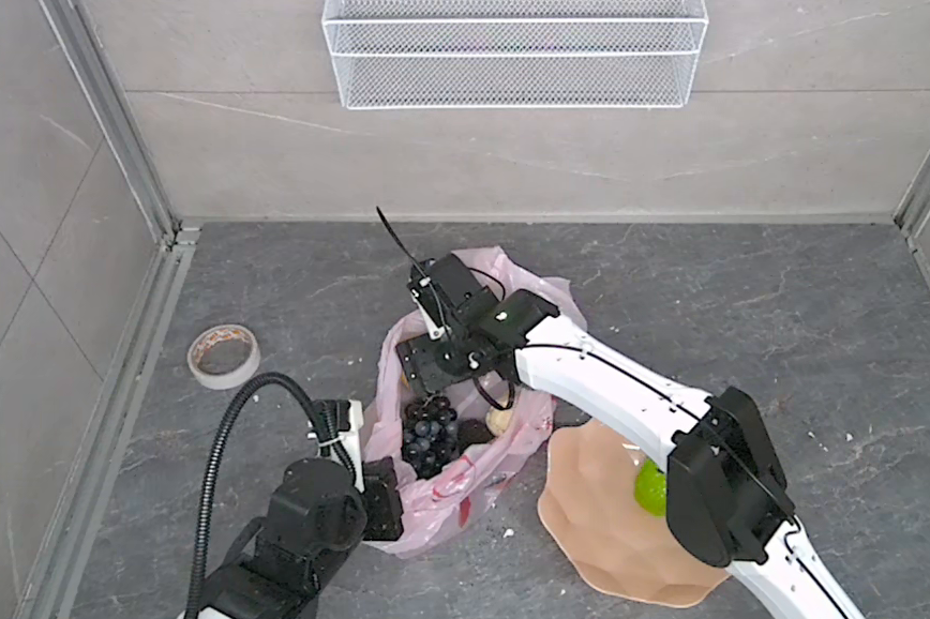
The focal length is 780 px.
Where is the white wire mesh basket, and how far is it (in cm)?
(399, 46), 95.6 cm
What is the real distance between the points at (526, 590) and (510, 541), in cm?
5.9
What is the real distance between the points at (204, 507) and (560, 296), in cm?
43.8
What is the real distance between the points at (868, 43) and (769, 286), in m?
0.354
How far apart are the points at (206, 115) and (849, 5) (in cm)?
87.5
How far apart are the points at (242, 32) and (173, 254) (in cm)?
39.3
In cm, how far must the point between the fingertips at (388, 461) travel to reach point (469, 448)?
9.2
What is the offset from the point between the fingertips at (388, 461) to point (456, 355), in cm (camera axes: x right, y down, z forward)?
7.7, -11.9, -3.2
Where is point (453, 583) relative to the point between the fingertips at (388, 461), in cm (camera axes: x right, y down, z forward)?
7.1, 14.1, 1.8
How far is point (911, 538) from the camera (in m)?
0.910
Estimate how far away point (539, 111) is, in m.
1.118
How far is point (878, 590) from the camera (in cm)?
87.0
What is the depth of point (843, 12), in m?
0.994
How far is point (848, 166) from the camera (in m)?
1.190
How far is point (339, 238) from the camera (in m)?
1.208
